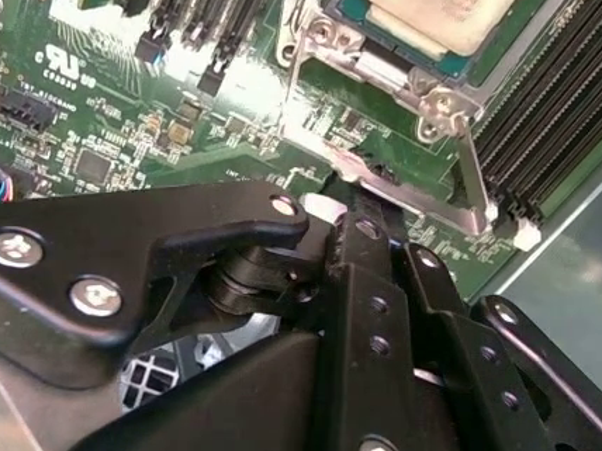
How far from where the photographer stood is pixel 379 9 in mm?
168

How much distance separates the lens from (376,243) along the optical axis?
0.120 m

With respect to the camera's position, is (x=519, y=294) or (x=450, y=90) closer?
(x=450, y=90)

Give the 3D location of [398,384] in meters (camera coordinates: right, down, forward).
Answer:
(0.013, 0.022, 0.076)

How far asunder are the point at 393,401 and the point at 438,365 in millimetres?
25

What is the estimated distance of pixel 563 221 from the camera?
0.210 m

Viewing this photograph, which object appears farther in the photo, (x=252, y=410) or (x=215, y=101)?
(x=215, y=101)

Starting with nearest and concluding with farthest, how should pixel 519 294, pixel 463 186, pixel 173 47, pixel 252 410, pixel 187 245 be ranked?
pixel 252 410
pixel 187 245
pixel 173 47
pixel 463 186
pixel 519 294

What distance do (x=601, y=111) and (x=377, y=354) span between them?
15.4 centimetres

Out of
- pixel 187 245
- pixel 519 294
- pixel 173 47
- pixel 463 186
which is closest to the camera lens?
pixel 187 245

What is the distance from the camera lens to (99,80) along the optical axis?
7.53 inches

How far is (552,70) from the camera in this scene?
180 mm

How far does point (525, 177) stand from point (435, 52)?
0.200ft

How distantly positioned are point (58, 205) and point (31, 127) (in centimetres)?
13.8

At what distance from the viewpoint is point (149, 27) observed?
168 millimetres

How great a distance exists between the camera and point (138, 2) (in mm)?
169

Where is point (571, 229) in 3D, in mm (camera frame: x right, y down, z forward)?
(102, 2, 205)

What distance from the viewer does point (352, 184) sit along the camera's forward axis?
0.488 ft

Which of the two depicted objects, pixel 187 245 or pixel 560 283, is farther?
pixel 560 283

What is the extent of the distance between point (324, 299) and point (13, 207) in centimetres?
5.0

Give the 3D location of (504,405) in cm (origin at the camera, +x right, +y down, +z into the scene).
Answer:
(3.0, 2.7, 8.1)

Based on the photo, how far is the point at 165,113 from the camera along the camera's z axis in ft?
0.647

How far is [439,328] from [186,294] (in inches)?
1.86
